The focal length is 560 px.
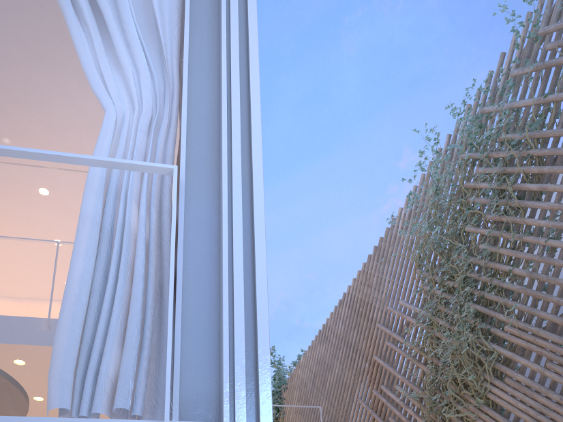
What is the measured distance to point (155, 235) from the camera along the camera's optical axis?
120 centimetres

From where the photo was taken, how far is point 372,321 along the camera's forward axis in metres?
4.59

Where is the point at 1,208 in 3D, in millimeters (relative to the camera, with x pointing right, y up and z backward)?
(-1758, 2, -3831)

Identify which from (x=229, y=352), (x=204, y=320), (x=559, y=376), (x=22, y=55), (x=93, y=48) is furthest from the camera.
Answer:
(x=22, y=55)

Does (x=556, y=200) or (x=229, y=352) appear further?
(x=556, y=200)

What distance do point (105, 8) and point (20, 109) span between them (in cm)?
199

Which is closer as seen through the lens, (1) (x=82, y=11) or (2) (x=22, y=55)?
(1) (x=82, y=11)

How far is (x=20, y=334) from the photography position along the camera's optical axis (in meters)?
2.85

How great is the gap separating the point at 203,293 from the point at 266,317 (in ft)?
0.51

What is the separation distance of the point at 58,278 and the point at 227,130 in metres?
3.50

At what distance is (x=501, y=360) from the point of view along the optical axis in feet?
9.33

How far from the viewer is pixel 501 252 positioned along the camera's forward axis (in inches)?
122

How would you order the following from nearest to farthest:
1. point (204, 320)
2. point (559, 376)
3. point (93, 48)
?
point (204, 320) → point (93, 48) → point (559, 376)

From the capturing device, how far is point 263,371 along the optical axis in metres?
0.91

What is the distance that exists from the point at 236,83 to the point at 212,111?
0.08 meters

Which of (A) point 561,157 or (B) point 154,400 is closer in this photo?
(B) point 154,400

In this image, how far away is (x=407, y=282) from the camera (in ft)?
13.8

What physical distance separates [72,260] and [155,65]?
2.08 feet

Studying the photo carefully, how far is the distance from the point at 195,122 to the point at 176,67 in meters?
0.23

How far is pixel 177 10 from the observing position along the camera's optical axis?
166cm

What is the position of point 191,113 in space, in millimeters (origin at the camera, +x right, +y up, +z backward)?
(-192, 192, -1383)

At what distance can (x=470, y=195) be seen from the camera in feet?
11.7

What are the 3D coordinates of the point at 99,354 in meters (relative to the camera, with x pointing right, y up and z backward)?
(-0.33, -0.24, -1.01)
